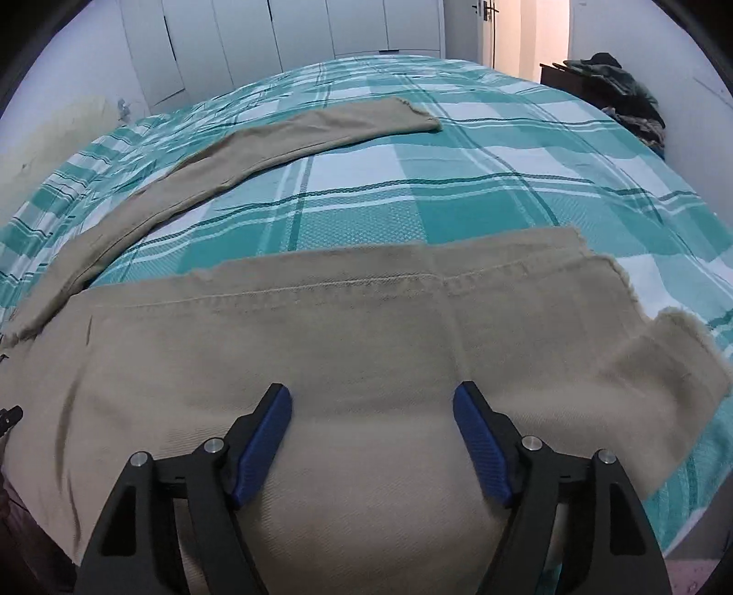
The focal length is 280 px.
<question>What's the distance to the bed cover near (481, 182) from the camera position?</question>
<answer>around 19.8 centimeters</answer>
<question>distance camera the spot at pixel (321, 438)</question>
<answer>around 10.3 centimeters</answer>
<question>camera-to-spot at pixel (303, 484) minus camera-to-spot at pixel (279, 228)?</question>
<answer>around -10.0 centimeters</answer>
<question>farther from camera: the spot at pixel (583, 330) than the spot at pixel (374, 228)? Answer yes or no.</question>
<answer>no</answer>
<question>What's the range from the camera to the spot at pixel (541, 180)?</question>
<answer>around 19.6 centimeters</answer>
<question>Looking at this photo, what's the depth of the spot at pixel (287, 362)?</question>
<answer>around 12.7 centimeters</answer>
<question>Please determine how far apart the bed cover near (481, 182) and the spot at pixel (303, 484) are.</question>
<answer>around 23.1 centimeters</answer>
